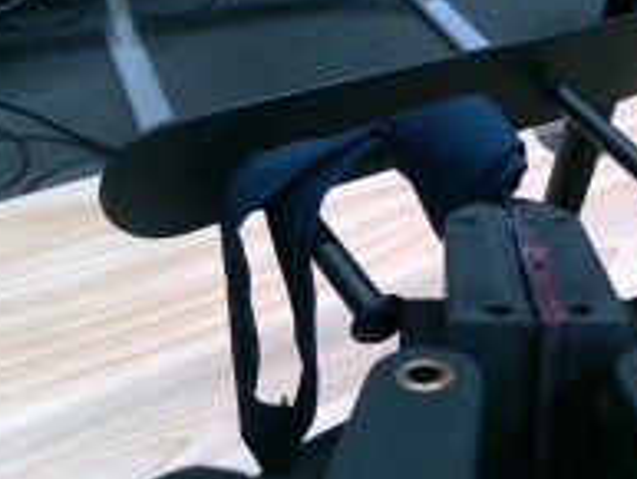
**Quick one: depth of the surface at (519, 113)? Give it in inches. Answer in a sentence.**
The surface at (519, 113) sits 5.9 in from the camera.

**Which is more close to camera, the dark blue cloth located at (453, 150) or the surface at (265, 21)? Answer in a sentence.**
When the dark blue cloth located at (453, 150) and the surface at (265, 21) are compared by distance to the camera, the closer is the dark blue cloth located at (453, 150).

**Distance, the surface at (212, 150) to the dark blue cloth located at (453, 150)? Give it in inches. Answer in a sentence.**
In the real scene, the surface at (212, 150) and the dark blue cloth located at (453, 150) are separated by 1.5 in, point to point.

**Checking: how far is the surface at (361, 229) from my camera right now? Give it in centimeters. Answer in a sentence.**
Seen from the camera, the surface at (361, 229) lies at a depth of 37.8 cm.

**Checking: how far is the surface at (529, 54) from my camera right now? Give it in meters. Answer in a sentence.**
The depth of the surface at (529, 54) is 0.139 m.

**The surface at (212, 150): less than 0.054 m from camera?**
No

